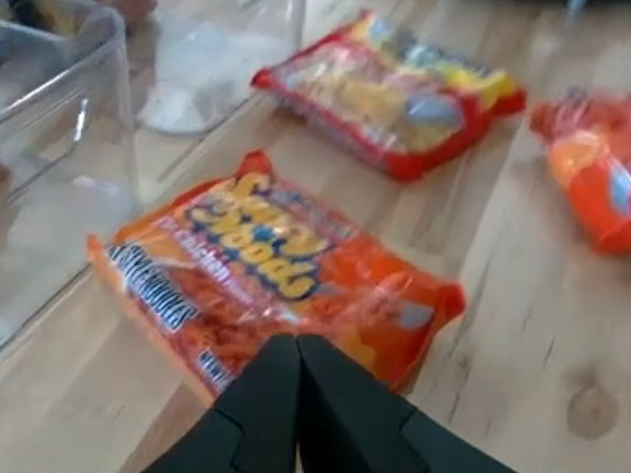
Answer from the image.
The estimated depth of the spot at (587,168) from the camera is 31.6 cm.
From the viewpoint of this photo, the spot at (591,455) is 23.0 cm away.
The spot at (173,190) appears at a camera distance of 34.3 cm.
